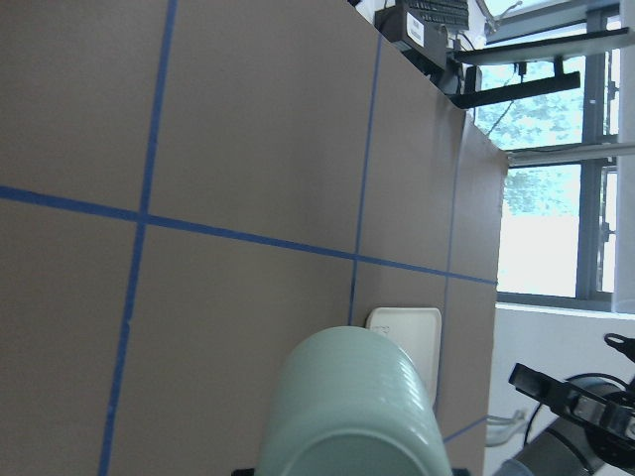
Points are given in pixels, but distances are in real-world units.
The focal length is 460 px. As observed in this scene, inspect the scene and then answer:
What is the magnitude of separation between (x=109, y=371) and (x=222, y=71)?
0.339 m

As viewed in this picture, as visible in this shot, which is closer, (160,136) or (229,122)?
(160,136)

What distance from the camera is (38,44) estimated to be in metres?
0.374

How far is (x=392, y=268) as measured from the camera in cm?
84.2

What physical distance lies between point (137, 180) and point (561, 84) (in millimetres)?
924

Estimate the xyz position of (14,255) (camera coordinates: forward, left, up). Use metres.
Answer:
(0.362, 0.239, -0.012)

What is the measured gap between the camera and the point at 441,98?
982mm

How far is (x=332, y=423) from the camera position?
0.430 ft

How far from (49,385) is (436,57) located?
89.9 cm

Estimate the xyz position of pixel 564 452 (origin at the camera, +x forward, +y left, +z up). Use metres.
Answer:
(0.502, -0.270, -0.233)

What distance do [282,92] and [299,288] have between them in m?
0.263

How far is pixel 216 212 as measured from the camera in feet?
1.713

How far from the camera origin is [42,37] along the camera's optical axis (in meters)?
0.376

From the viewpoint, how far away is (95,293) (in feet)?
1.358

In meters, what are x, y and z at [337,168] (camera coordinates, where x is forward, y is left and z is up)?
(0.700, -0.031, 0.110)

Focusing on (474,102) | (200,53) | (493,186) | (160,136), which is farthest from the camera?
(493,186)

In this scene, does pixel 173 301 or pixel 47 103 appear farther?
pixel 173 301

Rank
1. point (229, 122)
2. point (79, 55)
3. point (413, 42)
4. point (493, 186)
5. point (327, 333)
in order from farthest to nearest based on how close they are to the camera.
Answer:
point (493, 186)
point (413, 42)
point (229, 122)
point (79, 55)
point (327, 333)

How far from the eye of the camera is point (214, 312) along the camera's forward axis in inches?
20.62

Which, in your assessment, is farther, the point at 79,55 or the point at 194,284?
the point at 194,284

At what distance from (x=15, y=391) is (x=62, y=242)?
0.406ft

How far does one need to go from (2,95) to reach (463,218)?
962 mm

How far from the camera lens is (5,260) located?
35.7cm
